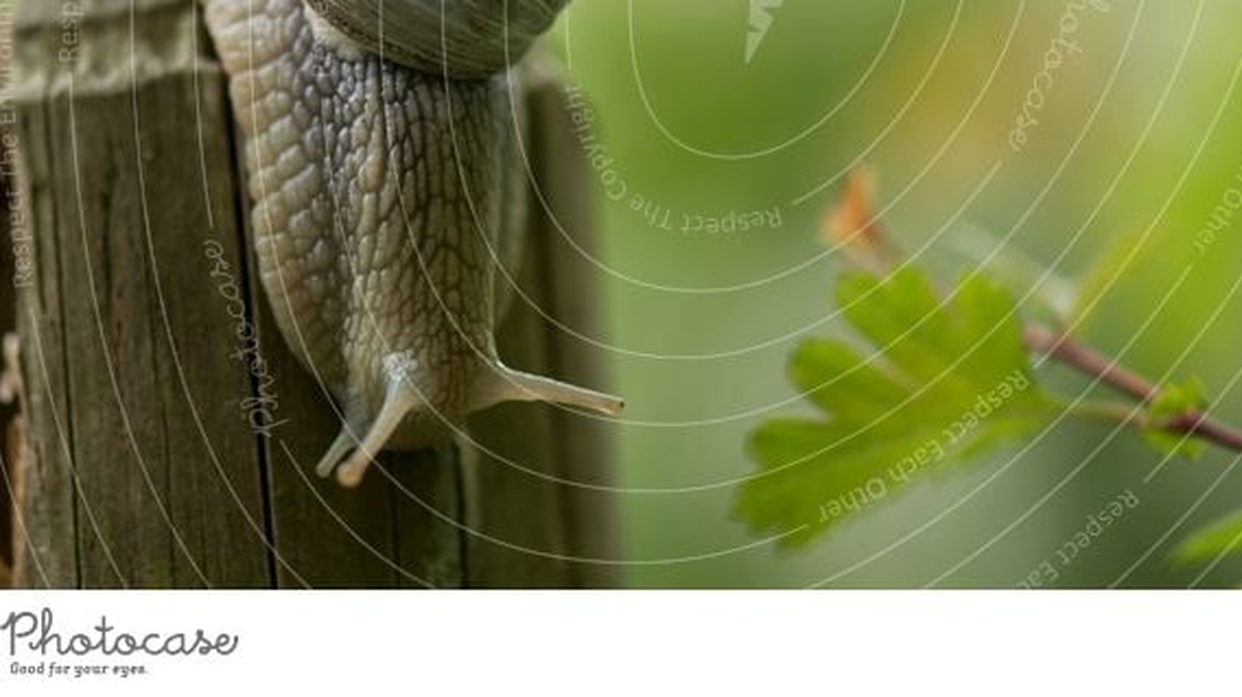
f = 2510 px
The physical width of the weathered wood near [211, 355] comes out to 5.3cm.
